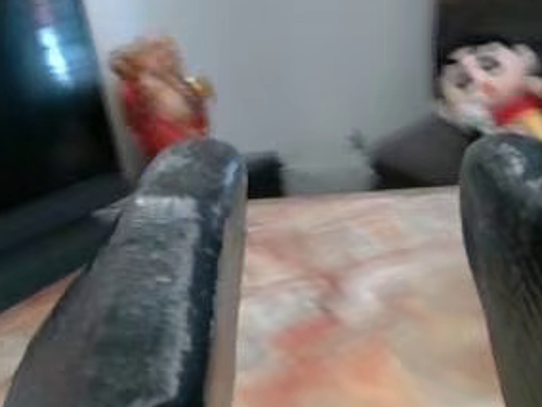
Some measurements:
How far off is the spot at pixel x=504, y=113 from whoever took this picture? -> 217.6 cm
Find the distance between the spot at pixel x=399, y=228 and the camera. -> 82.2 cm
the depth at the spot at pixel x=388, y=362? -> 53.0 cm
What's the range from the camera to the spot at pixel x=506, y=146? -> 8.8 cm
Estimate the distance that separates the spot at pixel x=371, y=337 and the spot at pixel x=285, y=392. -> 9.3 cm
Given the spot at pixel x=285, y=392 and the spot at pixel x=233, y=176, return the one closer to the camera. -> the spot at pixel x=233, y=176
